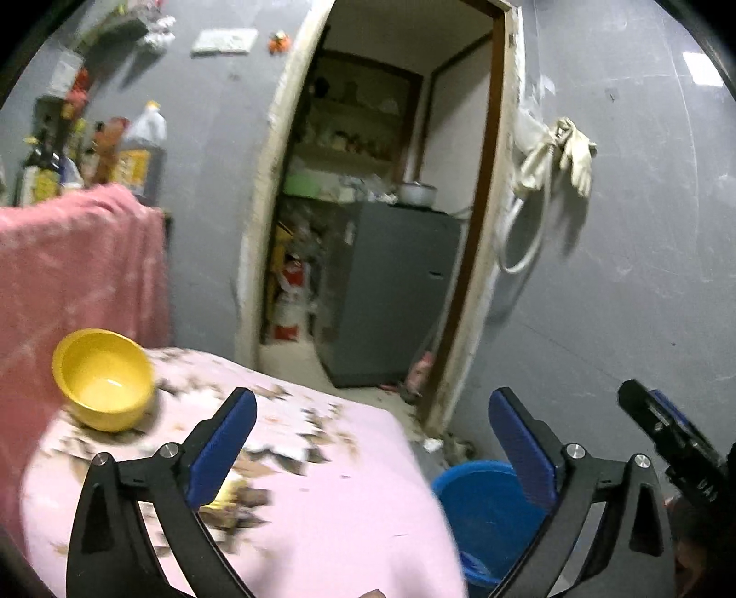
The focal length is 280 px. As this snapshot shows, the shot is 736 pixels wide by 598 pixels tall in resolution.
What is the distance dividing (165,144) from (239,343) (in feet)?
1.919

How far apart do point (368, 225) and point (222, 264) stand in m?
0.605

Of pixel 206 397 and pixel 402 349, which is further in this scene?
pixel 402 349

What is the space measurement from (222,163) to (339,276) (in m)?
0.762

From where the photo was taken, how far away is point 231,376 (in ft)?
1.201

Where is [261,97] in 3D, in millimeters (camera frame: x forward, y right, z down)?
(523, -271, -535)

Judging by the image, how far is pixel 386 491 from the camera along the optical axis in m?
0.271

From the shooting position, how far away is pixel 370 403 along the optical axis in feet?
4.069

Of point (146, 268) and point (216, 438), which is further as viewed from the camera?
point (146, 268)

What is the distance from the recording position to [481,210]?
873mm

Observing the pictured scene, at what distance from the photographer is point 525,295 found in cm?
83.8

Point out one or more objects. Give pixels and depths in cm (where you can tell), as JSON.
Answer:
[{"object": "yellow bowl", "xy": [103, 379]}, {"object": "yellowish scrap", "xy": [227, 495], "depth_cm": 18.7}, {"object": "table cloth", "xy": [322, 519], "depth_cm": 22.1}, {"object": "pink towel", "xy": [79, 263]}]

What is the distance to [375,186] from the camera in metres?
1.947

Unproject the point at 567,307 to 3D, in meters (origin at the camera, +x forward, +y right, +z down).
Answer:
(0.671, 0.573, -0.006)

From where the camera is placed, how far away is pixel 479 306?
903mm

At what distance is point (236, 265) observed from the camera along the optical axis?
0.653 meters

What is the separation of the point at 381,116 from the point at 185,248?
1781 mm

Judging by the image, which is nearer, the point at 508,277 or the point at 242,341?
the point at 242,341
